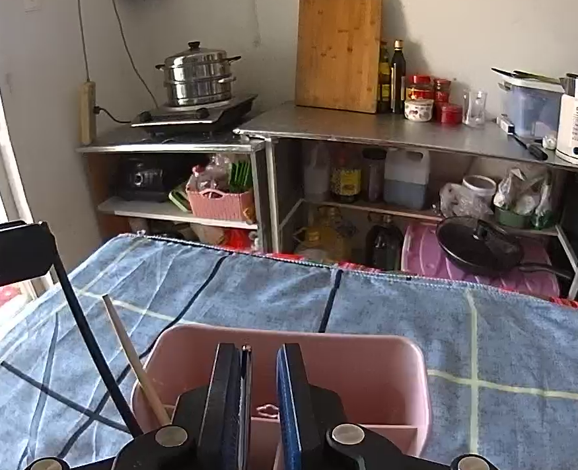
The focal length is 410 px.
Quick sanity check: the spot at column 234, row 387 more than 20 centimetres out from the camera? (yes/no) No
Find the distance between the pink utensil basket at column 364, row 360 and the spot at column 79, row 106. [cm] 144.3
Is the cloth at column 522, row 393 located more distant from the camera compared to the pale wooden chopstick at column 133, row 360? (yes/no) Yes
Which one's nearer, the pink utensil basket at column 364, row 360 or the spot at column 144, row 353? pink utensil basket at column 364, row 360
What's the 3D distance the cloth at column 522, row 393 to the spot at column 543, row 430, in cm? 4.8
